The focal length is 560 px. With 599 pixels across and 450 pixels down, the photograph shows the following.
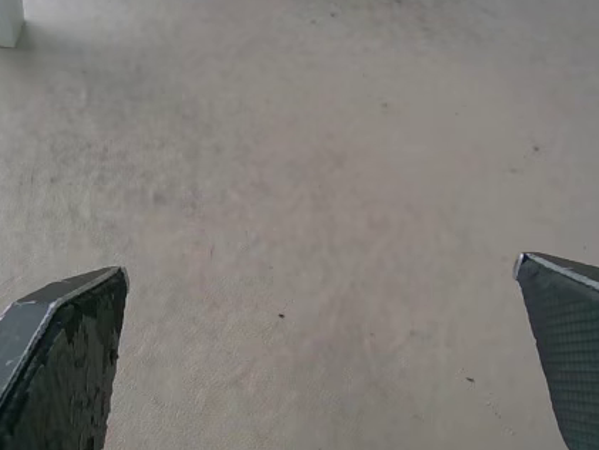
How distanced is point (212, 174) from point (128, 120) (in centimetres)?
3.1

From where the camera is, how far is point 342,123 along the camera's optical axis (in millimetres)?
193

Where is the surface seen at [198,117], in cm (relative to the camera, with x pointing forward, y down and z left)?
(17.7, -3.4, 3.2)

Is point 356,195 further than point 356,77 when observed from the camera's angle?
No

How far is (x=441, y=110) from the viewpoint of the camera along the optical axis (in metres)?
0.218

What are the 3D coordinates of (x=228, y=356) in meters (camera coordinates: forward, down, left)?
(0.133, 0.032, 0.017)

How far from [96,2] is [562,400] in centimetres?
19.1

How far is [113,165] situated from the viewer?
157 millimetres

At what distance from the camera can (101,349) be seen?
0.283 ft

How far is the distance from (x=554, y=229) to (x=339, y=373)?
0.317 ft

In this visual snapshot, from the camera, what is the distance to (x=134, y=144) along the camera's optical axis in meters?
0.164

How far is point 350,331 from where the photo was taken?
0.146 metres

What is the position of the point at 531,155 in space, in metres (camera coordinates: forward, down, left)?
(0.212, -0.025, -0.085)

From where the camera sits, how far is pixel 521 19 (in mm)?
279

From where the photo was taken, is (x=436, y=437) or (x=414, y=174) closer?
(x=436, y=437)

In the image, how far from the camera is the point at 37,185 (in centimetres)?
14.7

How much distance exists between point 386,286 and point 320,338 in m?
0.026

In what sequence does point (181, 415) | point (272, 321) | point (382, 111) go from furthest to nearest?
point (382, 111) → point (272, 321) → point (181, 415)

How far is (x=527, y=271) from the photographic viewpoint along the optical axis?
3.89 inches

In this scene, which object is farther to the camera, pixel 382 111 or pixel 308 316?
pixel 382 111

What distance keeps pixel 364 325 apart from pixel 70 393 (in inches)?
3.53

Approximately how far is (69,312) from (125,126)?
0.344 ft

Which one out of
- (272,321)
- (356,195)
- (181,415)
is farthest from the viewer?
(356,195)
